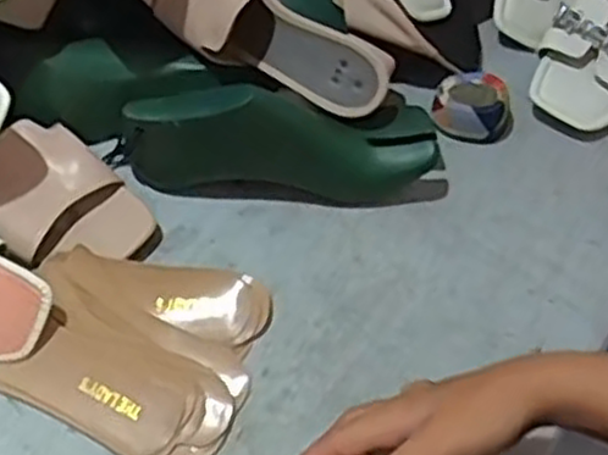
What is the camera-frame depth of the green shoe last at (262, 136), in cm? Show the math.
Edges: (122, 132), (442, 155)
Real size across the line of sight: about 24.4 cm
Size in pixels = sqrt((442 - 122)^2 + (155 - 132)^2) = 321 px
Focal length: about 860 px
Depth = focal length * real size / size in pixels = 860 * 24.4 / 321 = 65.4 cm
